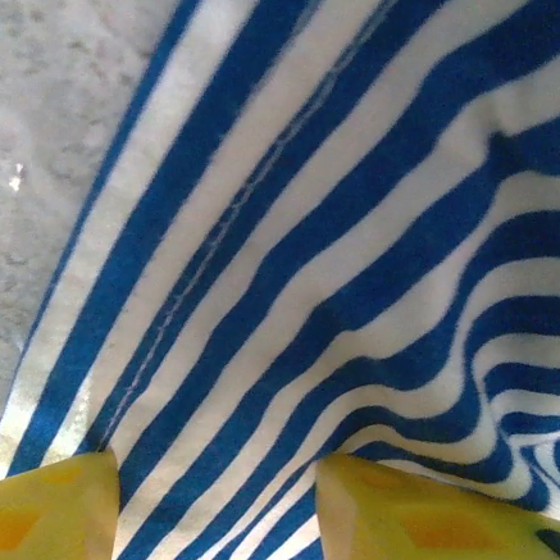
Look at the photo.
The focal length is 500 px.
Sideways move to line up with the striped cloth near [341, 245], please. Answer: 15 millimeters right or so.
